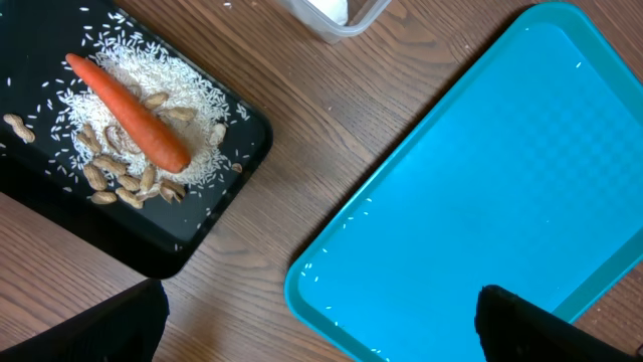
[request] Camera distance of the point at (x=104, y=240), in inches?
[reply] I'd estimate 12 inches.
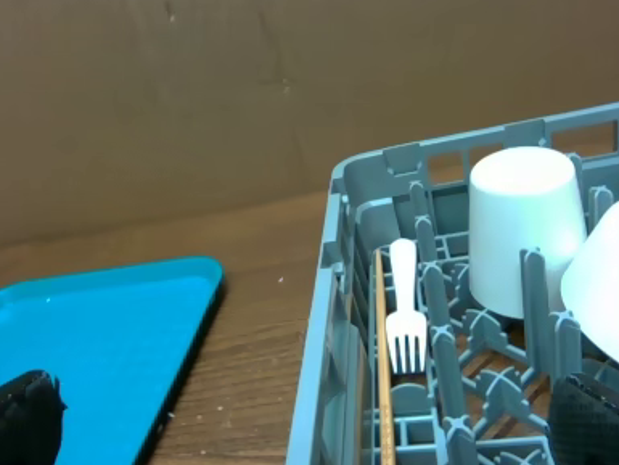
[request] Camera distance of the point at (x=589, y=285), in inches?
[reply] I'd estimate 10 inches.
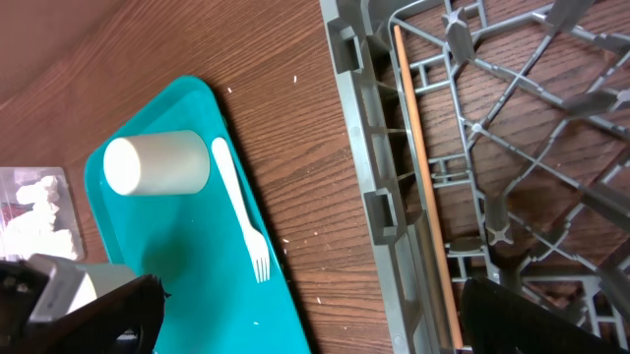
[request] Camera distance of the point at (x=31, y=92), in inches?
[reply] I'd estimate 23 inches.
